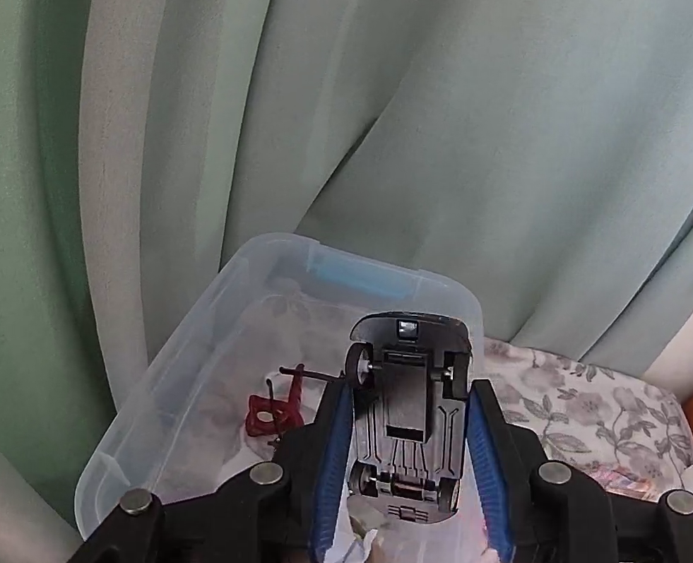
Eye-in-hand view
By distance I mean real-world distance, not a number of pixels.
Measure the spot at (x=44, y=400) to the spot at (x=595, y=54), straight line.
About 23.7 inches
Am I right that the spot at (x=105, y=160) is closer to the camera than the spot at (x=408, y=453), or not? (Y/N)
N
Does this frame include the red hair clip? (Y/N)
Y
Tell me how far it is between the black toy car at (x=407, y=417) and the spot at (x=532, y=87).
About 12.9 inches
